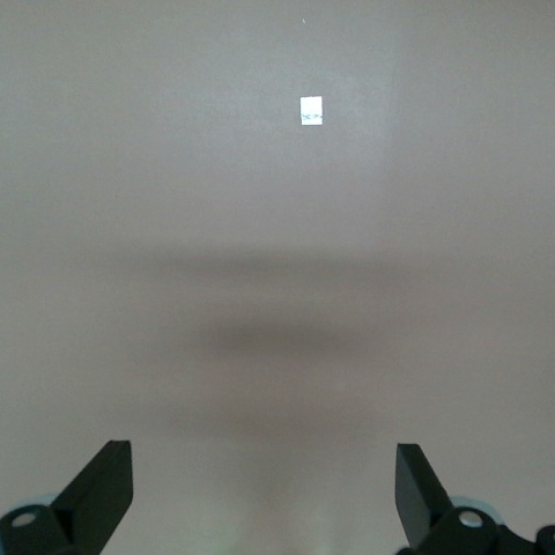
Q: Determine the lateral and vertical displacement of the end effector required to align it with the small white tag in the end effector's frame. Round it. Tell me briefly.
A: Slide 1 inch to the right and 9 inches up.
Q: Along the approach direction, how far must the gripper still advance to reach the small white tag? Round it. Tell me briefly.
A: Roughly 15 inches.
